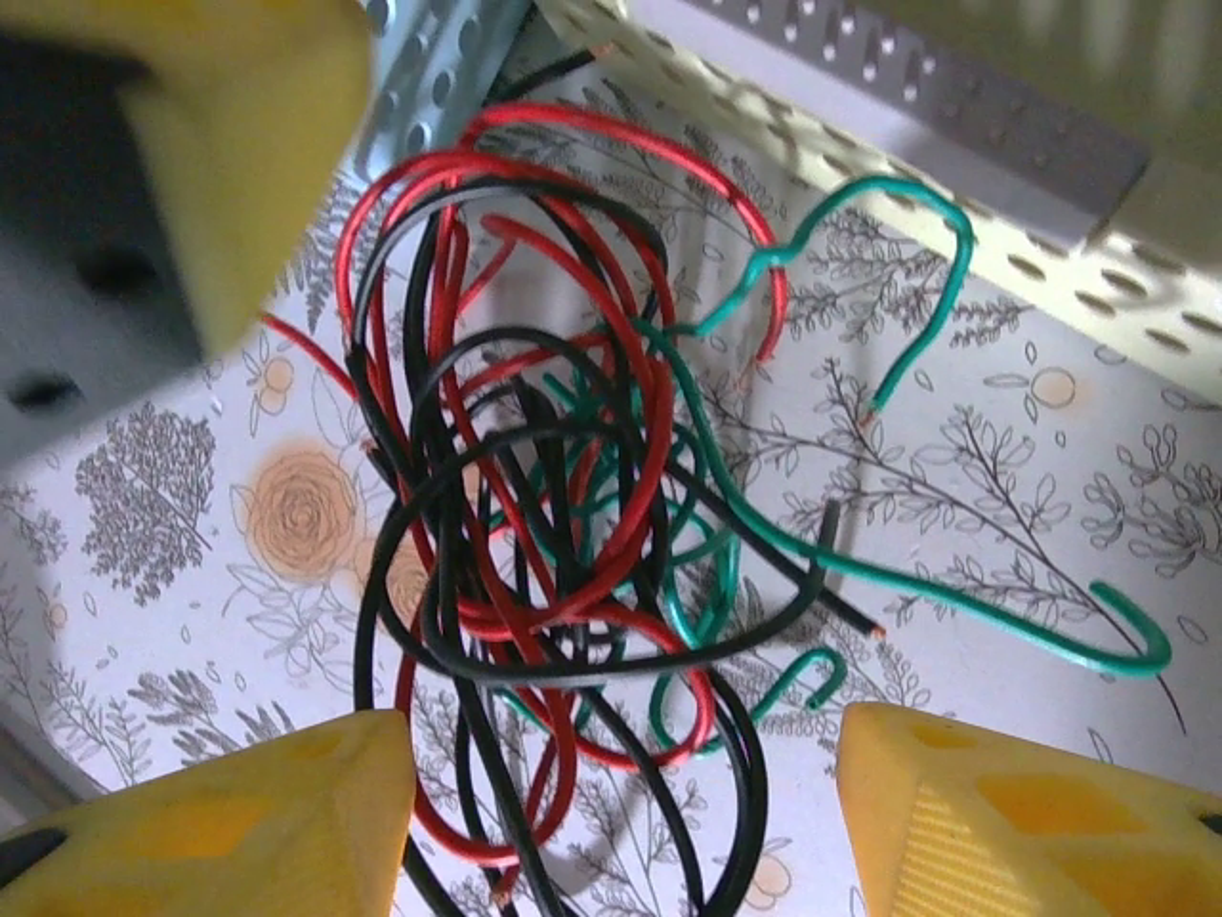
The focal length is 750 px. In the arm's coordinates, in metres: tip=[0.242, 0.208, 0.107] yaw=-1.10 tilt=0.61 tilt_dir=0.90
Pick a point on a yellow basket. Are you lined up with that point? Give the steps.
Yellow basket: at (1135, 287)
Spot straight below the gripper: (726, 643)
Gap right in the picture ≈ 0.078 m
Gap up in the picture ≈ 0.068 m
Picture right, in the arm's axes = (cos(yaw), sin(yaw)) = (cos(-1.10), sin(-1.10)) = (0.454, -0.891)
Picture up, in the arm's axes = (-sin(yaw), cos(yaw)) = (0.891, 0.454)
Move = gap right × picture right + gap up × picture up = 0.078 × (0.454, -0.891) + 0.068 × (0.891, 0.454) = (0.096, -0.039) m
New position = tip + move = (0.242, 0.208) + (0.096, -0.039) = (0.338, 0.169) m
Distance to move = √(0.096² + (-0.039)²) = 0.104 m
Lined up (within 0.02 m)? 0.104 ≥ 0.02, so no
